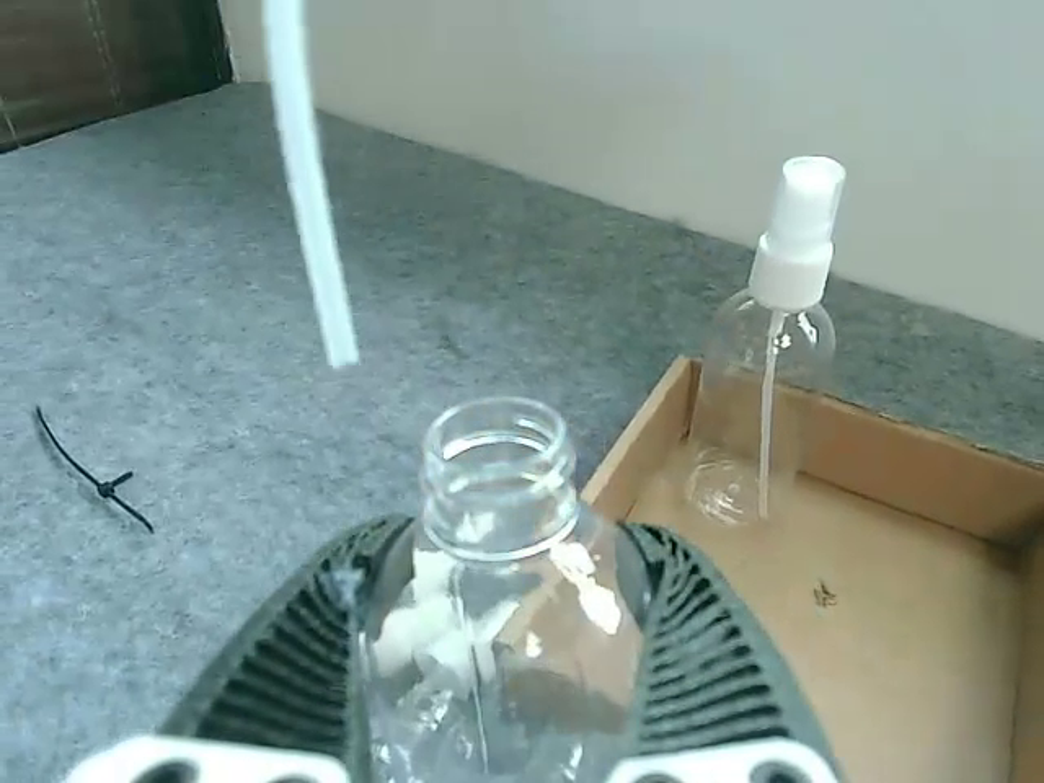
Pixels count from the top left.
Q: To centre the bottle @ (770,349) in the shot, which way should the camera pan, left or right?
A: right
Q: Suppose a robot must pull the cardboard box @ (893,583), not push it, so it lines up with the image centre. Which side of the cardboard box @ (893,583) should the gripper hold, right or left?
A: left
